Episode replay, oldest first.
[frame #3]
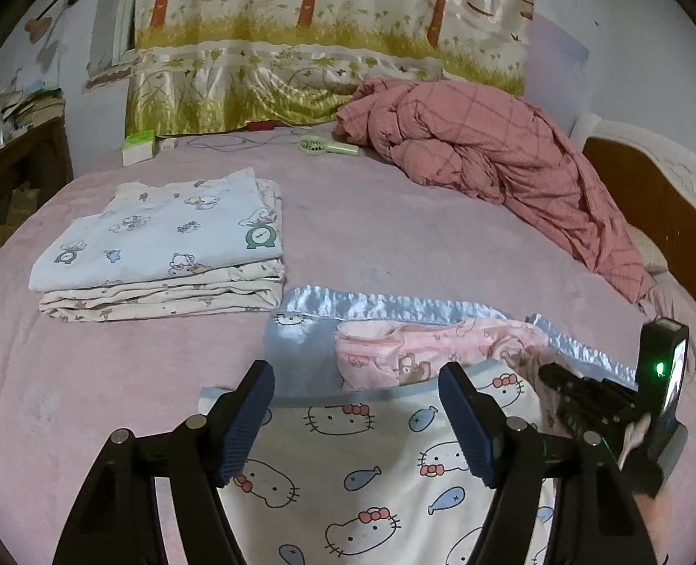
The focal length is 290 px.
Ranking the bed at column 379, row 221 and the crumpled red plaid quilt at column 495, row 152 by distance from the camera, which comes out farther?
the crumpled red plaid quilt

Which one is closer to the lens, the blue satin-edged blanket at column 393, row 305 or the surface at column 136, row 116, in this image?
the blue satin-edged blanket at column 393, row 305

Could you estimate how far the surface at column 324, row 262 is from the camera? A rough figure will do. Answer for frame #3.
364 mm

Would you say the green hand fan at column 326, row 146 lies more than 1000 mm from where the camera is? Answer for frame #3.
no

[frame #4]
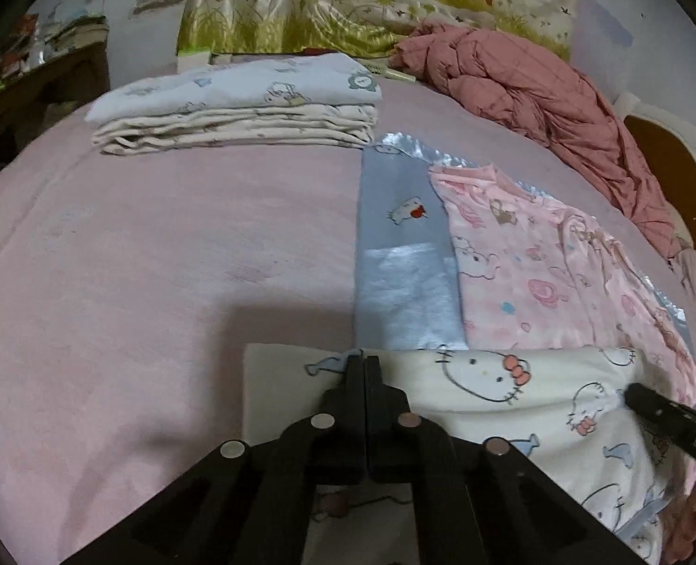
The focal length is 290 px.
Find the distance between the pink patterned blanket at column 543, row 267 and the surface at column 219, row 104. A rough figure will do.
338 mm

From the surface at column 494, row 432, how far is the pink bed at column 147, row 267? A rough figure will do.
200 mm

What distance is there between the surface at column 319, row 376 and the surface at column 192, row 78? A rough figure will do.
322 mm

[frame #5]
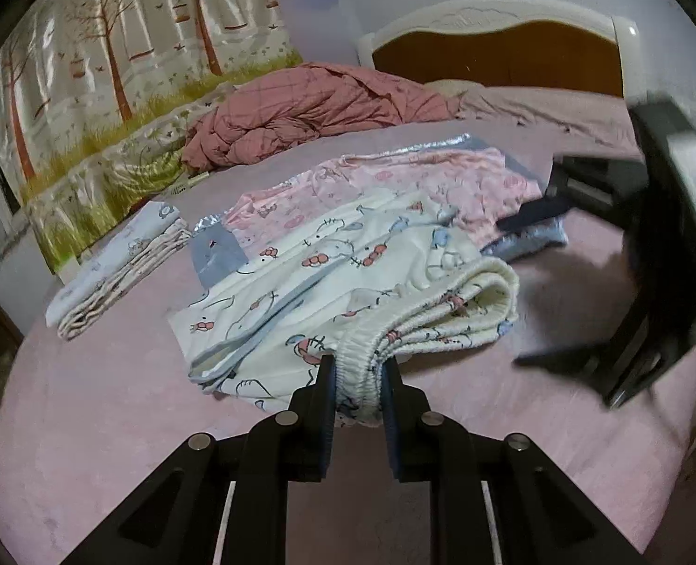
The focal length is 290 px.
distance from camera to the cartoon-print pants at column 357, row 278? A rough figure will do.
199 mm

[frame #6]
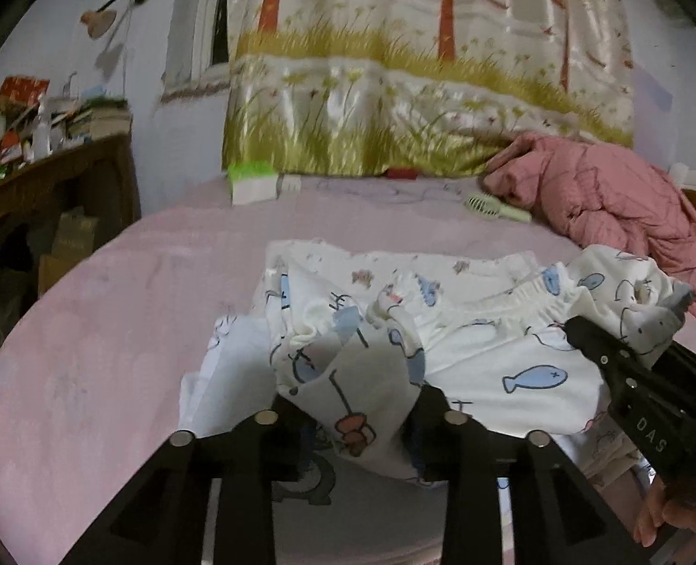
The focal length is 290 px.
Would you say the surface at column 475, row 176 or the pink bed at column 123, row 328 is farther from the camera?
the surface at column 475, row 176

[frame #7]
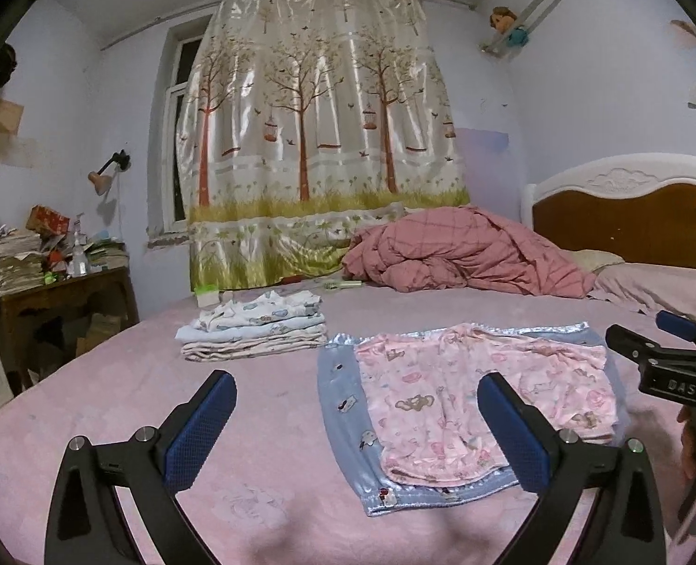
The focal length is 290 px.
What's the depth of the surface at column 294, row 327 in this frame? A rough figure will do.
599 mm

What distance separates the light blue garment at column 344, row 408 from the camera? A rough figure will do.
355 mm

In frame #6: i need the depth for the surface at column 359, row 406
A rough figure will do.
81 mm

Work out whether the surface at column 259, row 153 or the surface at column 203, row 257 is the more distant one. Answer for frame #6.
the surface at column 259, row 153

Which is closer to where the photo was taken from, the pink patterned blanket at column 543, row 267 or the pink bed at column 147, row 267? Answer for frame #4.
the pink bed

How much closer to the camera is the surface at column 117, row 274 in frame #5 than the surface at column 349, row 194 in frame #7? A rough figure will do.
959 mm

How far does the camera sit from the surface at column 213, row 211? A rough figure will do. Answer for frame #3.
292 mm

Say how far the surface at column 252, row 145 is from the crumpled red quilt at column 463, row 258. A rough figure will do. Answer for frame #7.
1060 mm

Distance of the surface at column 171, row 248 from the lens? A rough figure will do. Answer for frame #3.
252 mm

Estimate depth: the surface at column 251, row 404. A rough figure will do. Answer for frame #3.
89 mm

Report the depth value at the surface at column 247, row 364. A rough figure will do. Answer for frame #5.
178 mm

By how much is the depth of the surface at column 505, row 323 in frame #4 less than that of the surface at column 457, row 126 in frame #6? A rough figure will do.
545 mm

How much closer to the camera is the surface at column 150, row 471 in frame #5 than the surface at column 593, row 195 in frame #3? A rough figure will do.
379 mm

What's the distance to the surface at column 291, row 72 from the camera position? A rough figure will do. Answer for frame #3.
729 mm

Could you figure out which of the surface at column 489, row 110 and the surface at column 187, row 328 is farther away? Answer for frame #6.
the surface at column 489, row 110

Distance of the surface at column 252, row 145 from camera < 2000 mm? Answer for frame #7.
yes

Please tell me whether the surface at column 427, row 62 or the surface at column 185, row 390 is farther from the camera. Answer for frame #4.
the surface at column 427, row 62

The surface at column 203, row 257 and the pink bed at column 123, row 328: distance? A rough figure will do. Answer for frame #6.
152 mm

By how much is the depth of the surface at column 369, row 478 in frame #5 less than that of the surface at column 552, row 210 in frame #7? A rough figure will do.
1099 mm

